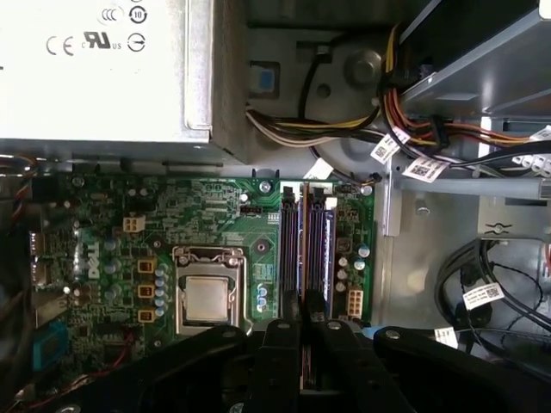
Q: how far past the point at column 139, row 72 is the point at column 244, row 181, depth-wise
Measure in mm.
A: 146 millimetres.
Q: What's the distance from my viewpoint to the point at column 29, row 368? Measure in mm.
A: 198 millimetres.
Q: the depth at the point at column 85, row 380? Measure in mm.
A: 256 millimetres.
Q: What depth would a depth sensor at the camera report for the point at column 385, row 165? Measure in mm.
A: 252 millimetres.
